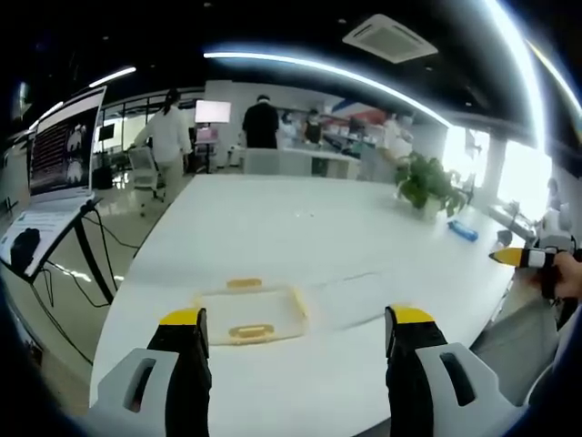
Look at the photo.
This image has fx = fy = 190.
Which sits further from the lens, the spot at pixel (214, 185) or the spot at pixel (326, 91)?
the spot at pixel (326, 91)

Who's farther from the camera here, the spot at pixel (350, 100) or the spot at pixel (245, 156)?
the spot at pixel (350, 100)

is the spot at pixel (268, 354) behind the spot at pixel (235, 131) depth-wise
no

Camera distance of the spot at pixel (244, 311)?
10.7 inches

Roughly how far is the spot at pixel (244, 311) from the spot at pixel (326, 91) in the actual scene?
223.0 inches

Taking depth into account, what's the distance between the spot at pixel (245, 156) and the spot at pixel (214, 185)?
12.8 inches

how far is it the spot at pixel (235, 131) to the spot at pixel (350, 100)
134.8 inches

